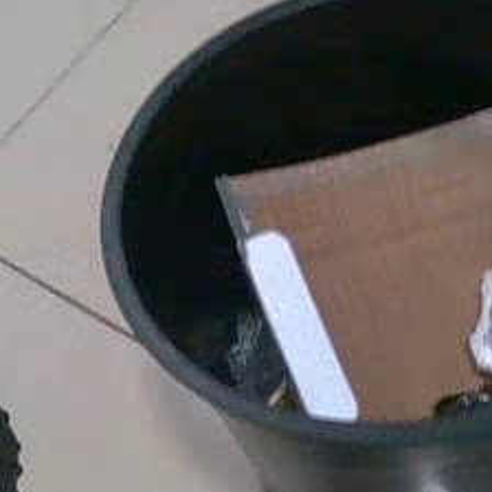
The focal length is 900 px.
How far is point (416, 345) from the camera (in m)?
0.477
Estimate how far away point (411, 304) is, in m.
0.481
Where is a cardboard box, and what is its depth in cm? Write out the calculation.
Position in the image: (394, 227)
Endpoints: (377, 145), (447, 397)
Apparent size = sqrt((447 - 377)^2 + (397 - 145)^2) = 262 px
Real size ≈ 14.1 cm
Depth = focal length * real size / apparent size = 900 * 14.1 / 262 = 48.4 cm
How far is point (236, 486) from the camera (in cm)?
62.3
